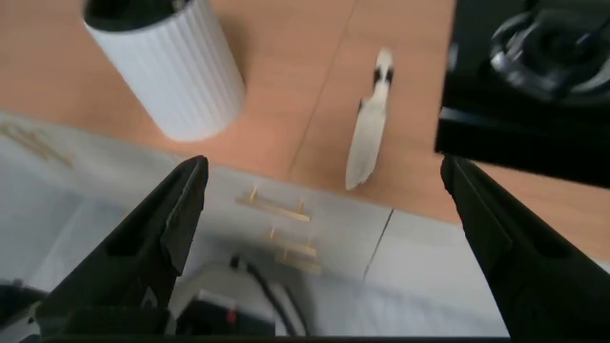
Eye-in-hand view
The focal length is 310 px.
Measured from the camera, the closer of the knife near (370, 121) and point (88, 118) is the knife near (370, 121).
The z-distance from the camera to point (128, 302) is 7 cm.
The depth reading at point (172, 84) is 40 cm.
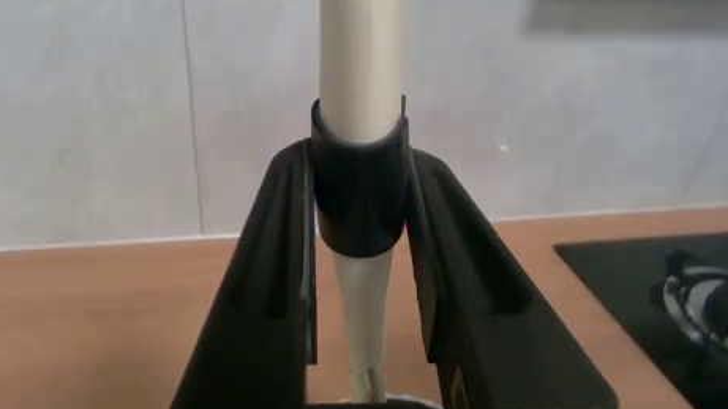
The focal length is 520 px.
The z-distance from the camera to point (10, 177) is 63 cm.
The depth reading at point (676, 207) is 94 cm.
